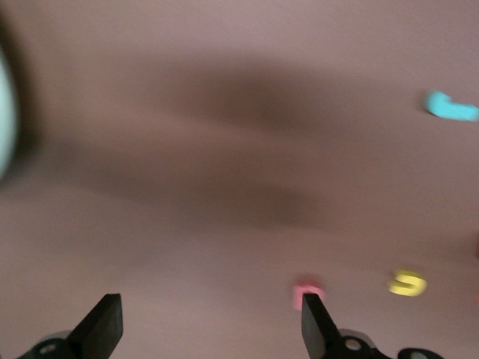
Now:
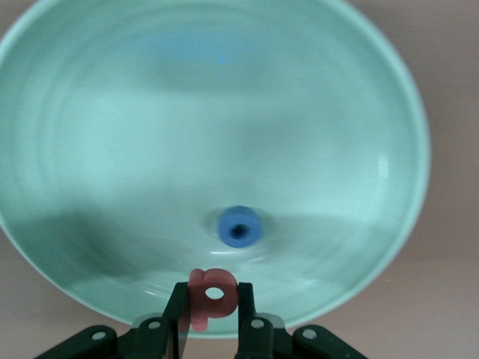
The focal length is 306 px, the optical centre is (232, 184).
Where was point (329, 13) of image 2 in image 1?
out of view
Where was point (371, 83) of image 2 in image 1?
out of view
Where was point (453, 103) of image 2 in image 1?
[63, 41]
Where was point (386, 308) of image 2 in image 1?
[82, 226]
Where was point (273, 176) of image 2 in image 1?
out of view
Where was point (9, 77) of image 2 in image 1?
out of view
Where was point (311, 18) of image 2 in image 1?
out of view
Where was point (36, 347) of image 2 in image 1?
out of view
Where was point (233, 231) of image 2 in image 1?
out of view
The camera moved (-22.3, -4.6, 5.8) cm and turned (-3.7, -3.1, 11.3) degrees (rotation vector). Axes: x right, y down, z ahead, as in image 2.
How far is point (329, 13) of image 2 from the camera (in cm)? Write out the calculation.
In image 1: out of view, so can't triangulate
Depth ≈ 10.3 cm
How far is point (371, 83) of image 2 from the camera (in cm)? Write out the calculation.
In image 1: out of view, so can't triangulate
Depth ≈ 11.8 cm
